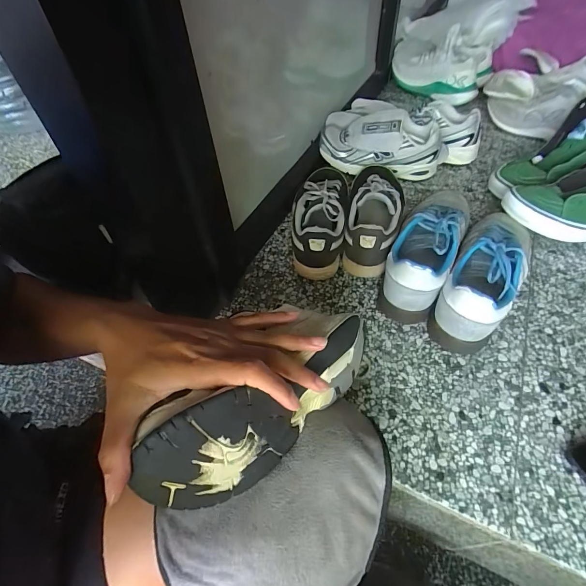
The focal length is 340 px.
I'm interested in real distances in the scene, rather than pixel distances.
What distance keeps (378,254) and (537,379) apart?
261 millimetres

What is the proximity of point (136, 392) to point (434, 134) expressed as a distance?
665 mm

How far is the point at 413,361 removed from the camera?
45.5cm

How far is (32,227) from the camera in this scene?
0.413 metres

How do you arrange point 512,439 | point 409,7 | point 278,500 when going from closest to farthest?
point 278,500, point 512,439, point 409,7

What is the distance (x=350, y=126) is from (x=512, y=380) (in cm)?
55.4

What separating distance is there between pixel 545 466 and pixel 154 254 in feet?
1.735

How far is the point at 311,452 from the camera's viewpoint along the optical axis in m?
0.296

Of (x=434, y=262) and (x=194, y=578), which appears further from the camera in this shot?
(x=434, y=262)

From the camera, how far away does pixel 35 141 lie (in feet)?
2.958

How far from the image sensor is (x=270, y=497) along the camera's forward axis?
28.5 cm

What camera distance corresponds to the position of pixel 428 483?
1.198 feet

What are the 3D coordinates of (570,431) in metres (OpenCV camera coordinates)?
(0.320, 0.159, 0.392)

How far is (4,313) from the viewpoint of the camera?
0.339 metres

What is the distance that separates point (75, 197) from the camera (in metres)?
0.402

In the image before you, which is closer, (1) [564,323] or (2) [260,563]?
(2) [260,563]

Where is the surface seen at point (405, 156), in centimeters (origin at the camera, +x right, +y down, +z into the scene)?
(22.1, -26.6, 66.5)

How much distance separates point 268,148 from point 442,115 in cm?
36.6

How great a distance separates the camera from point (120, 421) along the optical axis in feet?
0.769

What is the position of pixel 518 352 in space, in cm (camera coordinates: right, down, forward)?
(30.4, 8.0, 45.8)

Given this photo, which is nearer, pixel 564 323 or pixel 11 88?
pixel 564 323

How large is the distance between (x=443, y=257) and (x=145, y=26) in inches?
16.15

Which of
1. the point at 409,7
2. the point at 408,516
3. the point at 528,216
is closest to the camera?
the point at 408,516
